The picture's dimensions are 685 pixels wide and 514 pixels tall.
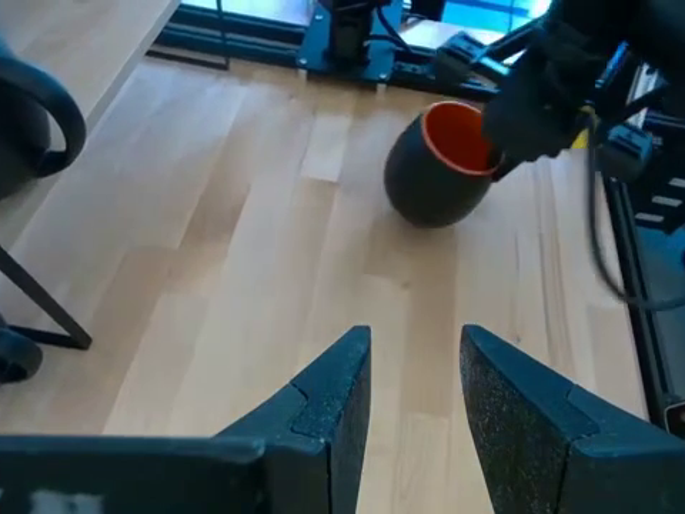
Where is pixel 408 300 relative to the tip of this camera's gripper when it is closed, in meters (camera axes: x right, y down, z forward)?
(0.050, 0.023, 0.349)

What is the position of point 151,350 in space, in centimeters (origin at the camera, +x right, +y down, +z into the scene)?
(-16.6, 8.2, 41.3)

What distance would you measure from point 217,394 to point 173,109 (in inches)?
14.46

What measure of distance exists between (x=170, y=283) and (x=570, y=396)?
43.0 centimetres

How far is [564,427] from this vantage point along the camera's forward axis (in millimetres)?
59

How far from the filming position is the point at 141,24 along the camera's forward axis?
0.43 m

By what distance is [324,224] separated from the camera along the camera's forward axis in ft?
1.65

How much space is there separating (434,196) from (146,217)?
0.30m

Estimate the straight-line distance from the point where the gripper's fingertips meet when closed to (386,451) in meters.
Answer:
0.30

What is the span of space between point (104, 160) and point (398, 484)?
0.46 meters

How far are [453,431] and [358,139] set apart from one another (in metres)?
0.36

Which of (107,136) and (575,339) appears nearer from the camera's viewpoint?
(575,339)

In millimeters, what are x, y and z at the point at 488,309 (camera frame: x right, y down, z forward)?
(148, 53, 459)

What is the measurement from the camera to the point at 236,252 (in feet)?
1.56

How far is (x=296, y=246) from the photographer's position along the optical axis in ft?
1.59

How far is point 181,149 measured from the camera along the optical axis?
54.8cm

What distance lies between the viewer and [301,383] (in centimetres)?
7.5

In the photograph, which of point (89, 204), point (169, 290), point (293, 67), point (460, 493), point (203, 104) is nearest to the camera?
point (460, 493)

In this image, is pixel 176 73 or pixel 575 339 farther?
pixel 176 73

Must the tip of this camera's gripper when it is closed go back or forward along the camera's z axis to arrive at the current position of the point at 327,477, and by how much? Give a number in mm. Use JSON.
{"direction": "back", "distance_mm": 51}

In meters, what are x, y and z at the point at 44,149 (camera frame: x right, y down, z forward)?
(-0.186, -0.068, 0.300)

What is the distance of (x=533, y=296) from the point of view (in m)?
0.47

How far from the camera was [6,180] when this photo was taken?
0.28 meters

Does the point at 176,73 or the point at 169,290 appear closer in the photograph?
the point at 169,290

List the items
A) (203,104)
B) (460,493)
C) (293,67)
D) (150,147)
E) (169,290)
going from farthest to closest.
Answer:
(293,67) > (203,104) > (150,147) > (169,290) > (460,493)

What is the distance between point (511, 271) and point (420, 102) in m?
0.28

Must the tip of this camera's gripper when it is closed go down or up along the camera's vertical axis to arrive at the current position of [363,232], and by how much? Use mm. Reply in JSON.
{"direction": "up", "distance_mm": 47}
